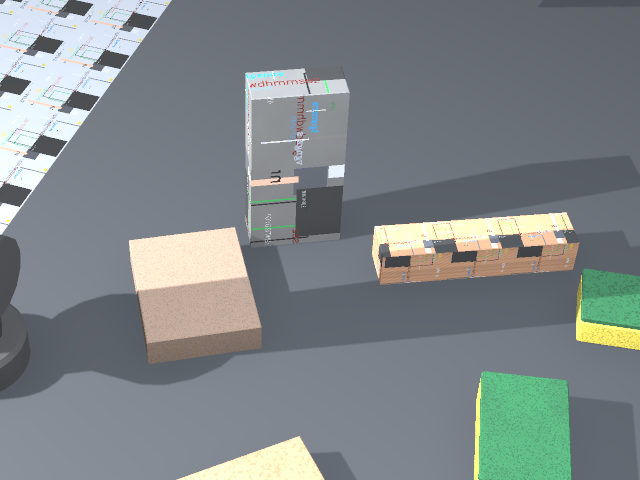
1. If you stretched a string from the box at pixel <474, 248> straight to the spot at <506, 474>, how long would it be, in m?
0.25 meters
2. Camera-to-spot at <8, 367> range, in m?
1.07 meters
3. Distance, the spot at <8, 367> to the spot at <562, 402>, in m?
0.45 meters
